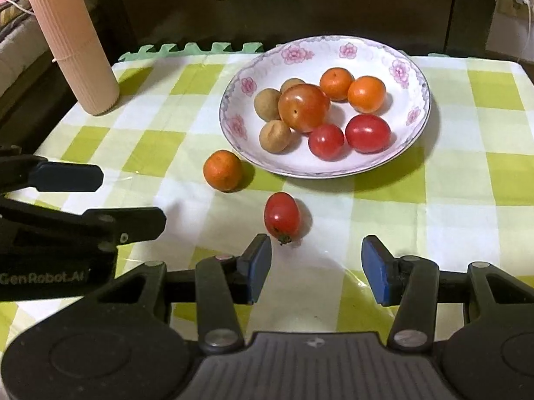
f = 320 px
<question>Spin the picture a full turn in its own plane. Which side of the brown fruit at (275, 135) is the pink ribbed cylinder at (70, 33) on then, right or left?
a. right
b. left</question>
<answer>b</answer>
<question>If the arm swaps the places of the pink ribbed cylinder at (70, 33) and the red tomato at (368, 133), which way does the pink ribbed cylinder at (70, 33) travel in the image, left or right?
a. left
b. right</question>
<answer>b</answer>
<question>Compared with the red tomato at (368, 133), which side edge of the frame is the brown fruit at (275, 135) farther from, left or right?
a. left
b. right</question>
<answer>b</answer>
